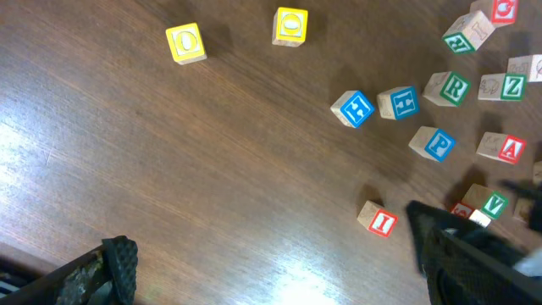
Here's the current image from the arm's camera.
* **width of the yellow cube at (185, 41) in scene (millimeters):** 31
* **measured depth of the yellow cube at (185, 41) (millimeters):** 262
